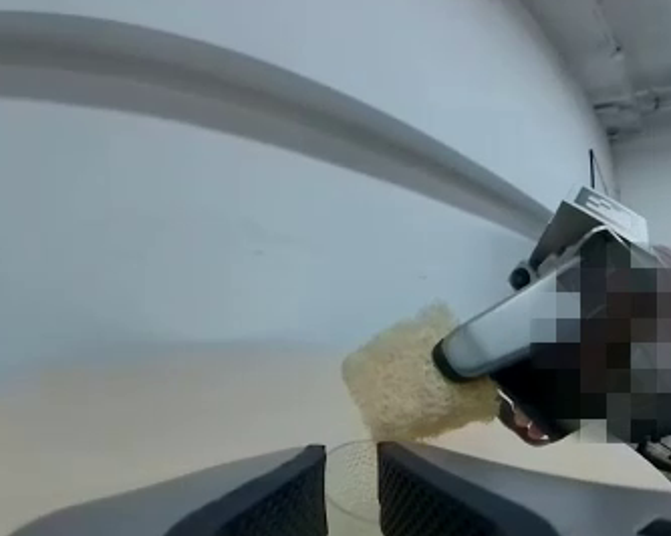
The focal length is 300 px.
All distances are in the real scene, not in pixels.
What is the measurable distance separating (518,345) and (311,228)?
772 millimetres

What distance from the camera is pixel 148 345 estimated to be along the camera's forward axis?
0.627 metres

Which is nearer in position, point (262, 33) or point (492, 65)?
point (262, 33)

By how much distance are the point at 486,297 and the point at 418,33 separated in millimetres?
1121

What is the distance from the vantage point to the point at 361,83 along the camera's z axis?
0.789m

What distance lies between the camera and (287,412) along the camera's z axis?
0.399 meters

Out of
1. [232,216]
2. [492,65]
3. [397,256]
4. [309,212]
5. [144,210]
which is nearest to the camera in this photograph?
[144,210]

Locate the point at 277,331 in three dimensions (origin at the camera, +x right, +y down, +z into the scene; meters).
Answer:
(-0.158, 0.169, 0.798)

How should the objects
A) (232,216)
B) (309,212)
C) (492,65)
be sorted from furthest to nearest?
(492,65), (309,212), (232,216)

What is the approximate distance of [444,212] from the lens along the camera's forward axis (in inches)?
44.80

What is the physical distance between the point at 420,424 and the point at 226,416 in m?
0.328

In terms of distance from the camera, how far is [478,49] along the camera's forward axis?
3.667 feet

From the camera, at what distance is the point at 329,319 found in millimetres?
884

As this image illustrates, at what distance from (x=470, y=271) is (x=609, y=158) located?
110.67 inches

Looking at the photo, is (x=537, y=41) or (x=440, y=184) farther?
(x=537, y=41)

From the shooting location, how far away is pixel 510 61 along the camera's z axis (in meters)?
1.275

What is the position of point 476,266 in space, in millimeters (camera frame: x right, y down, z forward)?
(619, -11, 1252)

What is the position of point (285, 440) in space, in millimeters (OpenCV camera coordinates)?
(-62, 201, 323)

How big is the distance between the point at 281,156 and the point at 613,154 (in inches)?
146.15

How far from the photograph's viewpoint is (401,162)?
40.29 inches

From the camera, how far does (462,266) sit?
1.197 m

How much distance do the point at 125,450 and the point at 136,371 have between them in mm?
260

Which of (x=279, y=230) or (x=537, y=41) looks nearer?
(x=279, y=230)
